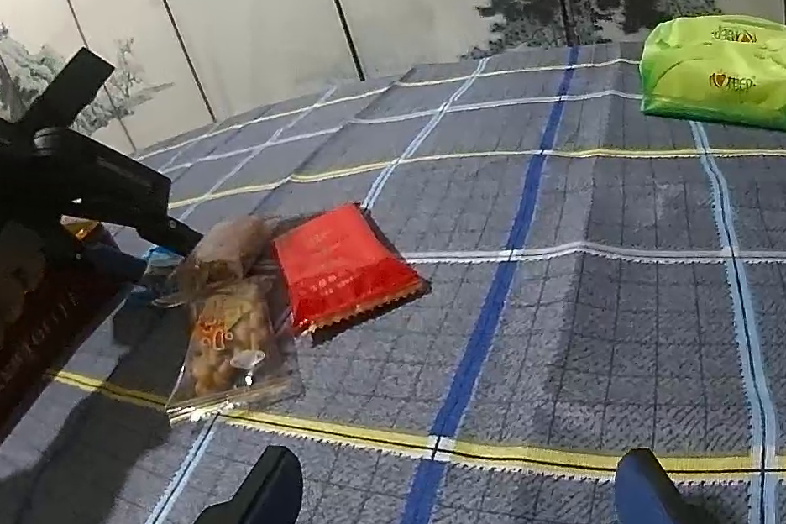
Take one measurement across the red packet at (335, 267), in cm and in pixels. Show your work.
Physical size ≈ 5.5 cm
Edge pixels: (286, 286), (392, 246)
Apparent size = sqrt((392 - 286)^2 + (286 - 246)^2) = 113 px
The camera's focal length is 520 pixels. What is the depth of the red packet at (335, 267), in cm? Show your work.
Depth = focal length * physical size / apparent size = 520 * 5.5 / 113 = 25.3 cm
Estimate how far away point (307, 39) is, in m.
1.08
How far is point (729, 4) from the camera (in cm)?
80.7
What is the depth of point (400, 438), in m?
0.17
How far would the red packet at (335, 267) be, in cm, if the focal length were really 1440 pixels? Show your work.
Depth = focal length * physical size / apparent size = 1440 * 5.5 / 113 = 70.1 cm
